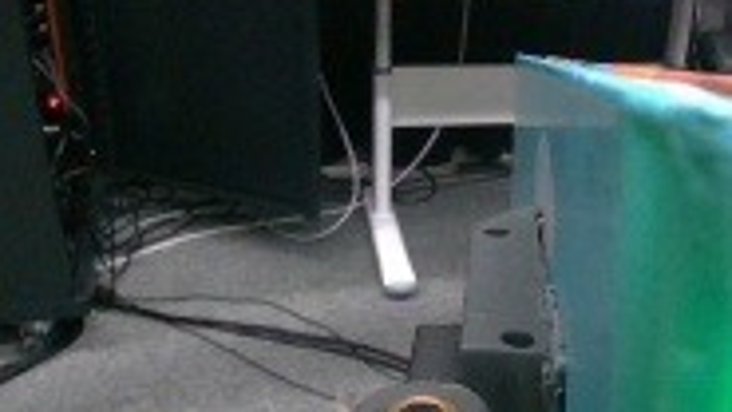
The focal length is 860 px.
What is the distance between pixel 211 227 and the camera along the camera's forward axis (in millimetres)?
2223

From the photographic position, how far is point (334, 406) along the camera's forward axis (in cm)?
157.6

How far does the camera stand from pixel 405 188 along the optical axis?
2376 millimetres

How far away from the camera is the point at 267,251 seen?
6.913ft

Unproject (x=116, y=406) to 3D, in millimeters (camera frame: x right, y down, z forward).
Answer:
(-427, 352, 1585)

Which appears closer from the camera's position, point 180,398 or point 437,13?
point 180,398

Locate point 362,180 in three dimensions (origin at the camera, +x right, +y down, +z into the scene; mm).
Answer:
(-2, -66, 2292)

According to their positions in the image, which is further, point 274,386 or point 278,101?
point 278,101

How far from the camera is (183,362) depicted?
5.597ft

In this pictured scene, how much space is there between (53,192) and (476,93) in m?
1.014

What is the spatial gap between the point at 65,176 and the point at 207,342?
19.54 inches

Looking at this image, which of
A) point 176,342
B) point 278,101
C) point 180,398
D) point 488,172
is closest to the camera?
point 180,398

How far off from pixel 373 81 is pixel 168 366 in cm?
82.1

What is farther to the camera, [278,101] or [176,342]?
[278,101]

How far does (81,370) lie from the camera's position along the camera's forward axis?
5.529 ft

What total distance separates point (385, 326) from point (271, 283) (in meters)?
0.308

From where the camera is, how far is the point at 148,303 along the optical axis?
1908 mm

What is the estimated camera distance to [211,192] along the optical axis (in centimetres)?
215.5

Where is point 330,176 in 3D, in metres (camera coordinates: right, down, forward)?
(-0.084, -0.077, 2.322)

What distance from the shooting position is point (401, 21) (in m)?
2.097

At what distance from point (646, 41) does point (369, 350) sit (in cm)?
111.3

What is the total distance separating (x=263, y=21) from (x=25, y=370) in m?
0.829

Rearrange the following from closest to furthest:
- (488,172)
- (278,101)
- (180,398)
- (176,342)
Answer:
(180,398), (176,342), (278,101), (488,172)
